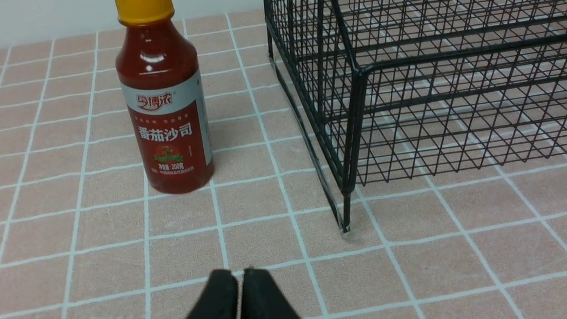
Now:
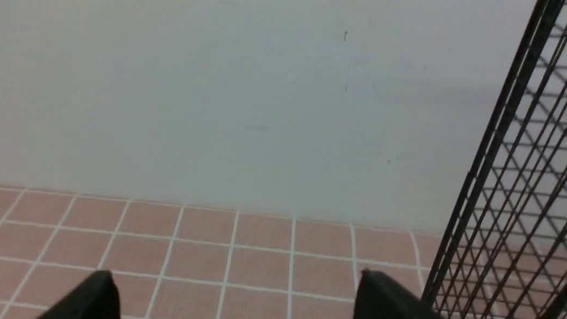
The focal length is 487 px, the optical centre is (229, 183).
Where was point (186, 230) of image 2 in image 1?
[104, 45]
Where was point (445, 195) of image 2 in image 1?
out of view
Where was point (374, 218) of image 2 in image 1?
[241, 2]
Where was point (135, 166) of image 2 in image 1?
[49, 8]
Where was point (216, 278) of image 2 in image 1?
hidden
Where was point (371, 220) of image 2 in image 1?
[239, 5]
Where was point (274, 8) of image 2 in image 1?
out of view
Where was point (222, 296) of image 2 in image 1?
hidden
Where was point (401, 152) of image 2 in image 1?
out of view
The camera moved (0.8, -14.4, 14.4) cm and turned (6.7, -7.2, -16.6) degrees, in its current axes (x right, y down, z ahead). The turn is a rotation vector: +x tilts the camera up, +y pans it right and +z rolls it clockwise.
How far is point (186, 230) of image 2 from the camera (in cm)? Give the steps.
Match in image 1: (104, 45)
Lens distortion: small
Without the rotation = (104, 45) rotated by (-6.7, 7.2, 16.6) degrees = (204, 86)
Parallax in y = 86 - 230 = -144 px
Pixels from centre = 86 - 183 = -97 px
Depth = (focal length * move down - pixels from centre * move ahead) / parallax = (487 * (-14.4) - (-97) * 14.4) / (-144) = (-7012.8 - (-1396.8)) / (-144) = -5616 / (-144) = 39.0 cm
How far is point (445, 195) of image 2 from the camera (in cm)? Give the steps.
Match in image 1: out of view, so can't triangulate
Depth ~ 38.7 cm
